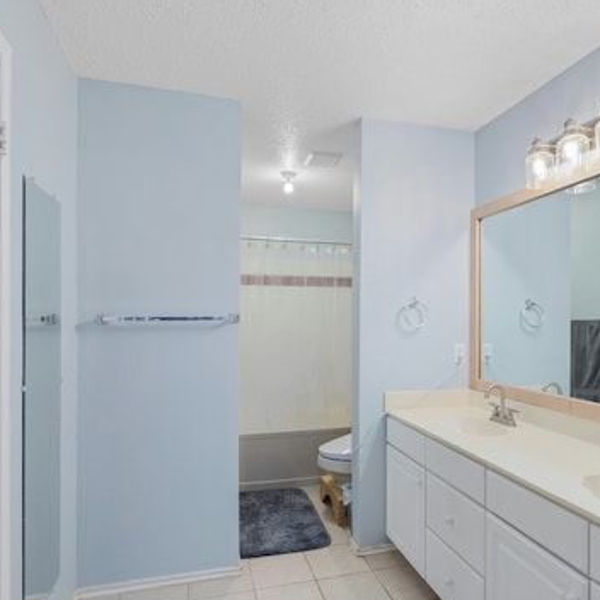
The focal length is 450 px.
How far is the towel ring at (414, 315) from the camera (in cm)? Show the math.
Opposite edges: (413, 297), (413, 333)
Actual span ≈ 20.4 cm
Span in the image = 333 − 297 = 36 px
Depth = focal length × actual span / span in the image = 450 × 20.4 / 36 = 255.0 cm
